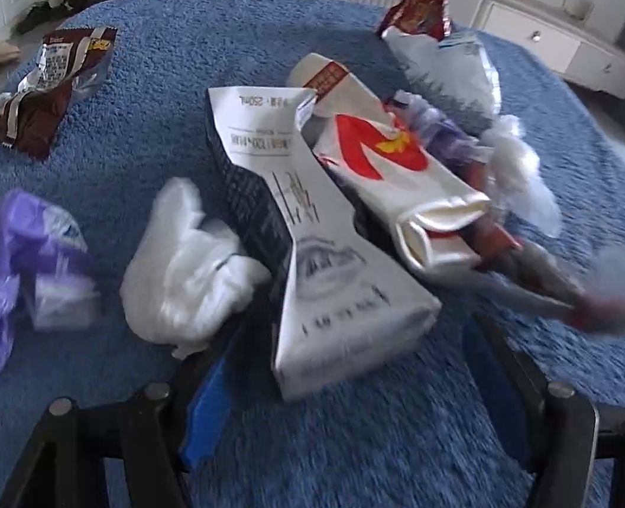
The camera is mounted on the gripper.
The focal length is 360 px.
Q1. Tell me the distance from the viewpoint to the surface at (426, 352). (Unit: mm)
A1. 138

Q2. Give me the range from the camera to the surface at (322, 232). (Unit: mm)
A2. 124

Q3. what depth is the surface at (136, 212) at
(Unit: mm)
A3. 160

Q4. How far away does the surface at (515, 94) sit from the point where this was shot (mm)?
A4. 283

Q5. Can you see whether the surface at (72, 138) or the surface at (408, 333) is farther from the camera?
A5. surface at (72, 138)

Q6. 58mm: is the surface at (252, 368) farther than that from the camera? True or false?
A6. true

Q7. Next, the distance between the surface at (252, 368) and the surface at (136, 212). (Unit: mm)
A7. 93

Q8. How far is the surface at (72, 138) to the surface at (322, 232) (mm)?
A8. 175

